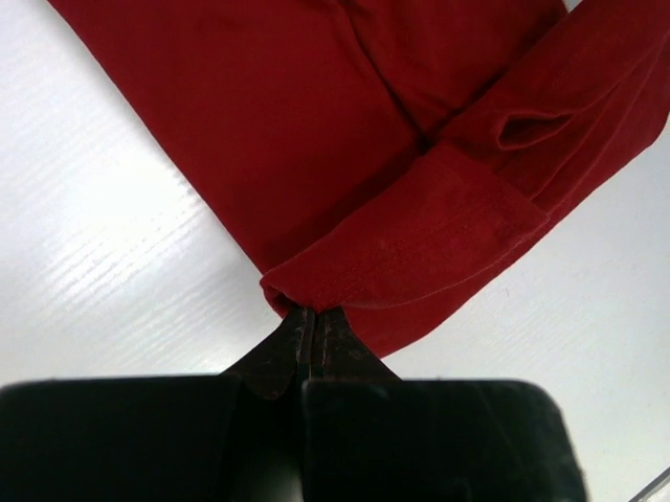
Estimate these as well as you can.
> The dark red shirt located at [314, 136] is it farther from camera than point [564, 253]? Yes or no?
no
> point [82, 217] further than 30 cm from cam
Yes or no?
no
